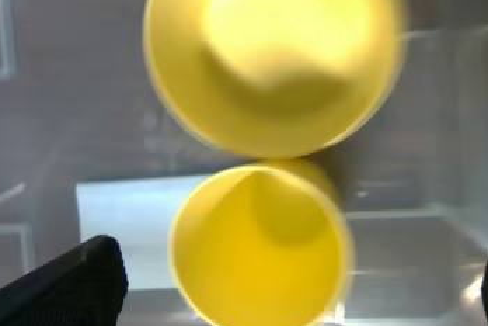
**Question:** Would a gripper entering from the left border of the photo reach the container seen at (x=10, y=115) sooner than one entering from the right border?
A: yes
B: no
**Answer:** A

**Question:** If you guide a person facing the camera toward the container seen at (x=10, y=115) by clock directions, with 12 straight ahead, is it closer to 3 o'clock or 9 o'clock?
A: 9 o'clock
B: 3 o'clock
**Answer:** B

